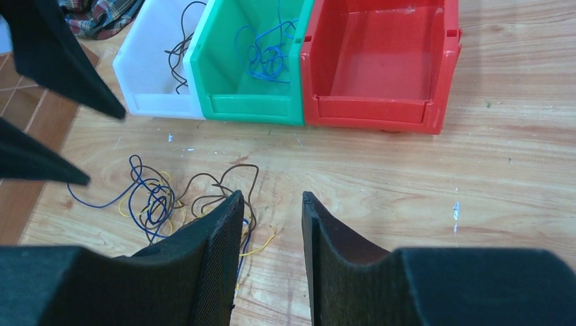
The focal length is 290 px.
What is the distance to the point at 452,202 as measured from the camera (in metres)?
0.242

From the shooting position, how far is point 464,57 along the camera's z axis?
0.942 feet

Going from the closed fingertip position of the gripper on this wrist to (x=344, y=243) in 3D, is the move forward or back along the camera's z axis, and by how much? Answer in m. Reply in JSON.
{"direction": "back", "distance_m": 0.067}

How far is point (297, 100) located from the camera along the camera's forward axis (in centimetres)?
27.6

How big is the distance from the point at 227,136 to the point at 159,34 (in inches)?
7.01

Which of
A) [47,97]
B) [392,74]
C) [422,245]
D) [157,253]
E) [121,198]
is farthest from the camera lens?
[47,97]

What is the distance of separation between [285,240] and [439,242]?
13.2cm

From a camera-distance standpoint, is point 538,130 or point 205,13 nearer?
point 538,130

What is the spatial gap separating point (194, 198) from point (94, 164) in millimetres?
189

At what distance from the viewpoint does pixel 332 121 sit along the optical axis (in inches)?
10.69

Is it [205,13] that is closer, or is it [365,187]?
[365,187]

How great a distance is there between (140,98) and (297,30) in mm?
218

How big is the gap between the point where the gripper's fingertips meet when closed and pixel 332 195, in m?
0.139

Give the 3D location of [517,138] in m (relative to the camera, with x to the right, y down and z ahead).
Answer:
(0.196, -0.019, 0.243)

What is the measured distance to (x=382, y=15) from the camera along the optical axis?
1.102 feet

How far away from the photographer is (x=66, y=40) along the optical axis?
0.194 m

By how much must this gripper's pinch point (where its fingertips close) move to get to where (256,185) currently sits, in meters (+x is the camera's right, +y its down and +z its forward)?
(-0.025, 0.006, 0.161)

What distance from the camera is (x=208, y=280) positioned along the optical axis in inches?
3.17

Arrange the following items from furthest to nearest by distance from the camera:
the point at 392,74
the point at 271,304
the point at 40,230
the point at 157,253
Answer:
the point at 40,230 → the point at 392,74 → the point at 271,304 → the point at 157,253

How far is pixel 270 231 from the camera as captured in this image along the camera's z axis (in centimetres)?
28.6

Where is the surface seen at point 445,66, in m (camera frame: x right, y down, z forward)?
(0.118, -0.070, 0.214)

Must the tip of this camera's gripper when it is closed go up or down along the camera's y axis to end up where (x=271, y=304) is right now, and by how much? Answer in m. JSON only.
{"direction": "down", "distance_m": 0.108}

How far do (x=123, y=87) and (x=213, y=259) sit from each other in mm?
349

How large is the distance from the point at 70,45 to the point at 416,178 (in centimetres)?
28.6

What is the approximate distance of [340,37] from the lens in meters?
0.332

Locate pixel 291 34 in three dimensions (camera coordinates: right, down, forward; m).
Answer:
(0.007, -0.163, 0.375)

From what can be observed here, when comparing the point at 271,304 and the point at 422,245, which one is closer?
the point at 422,245
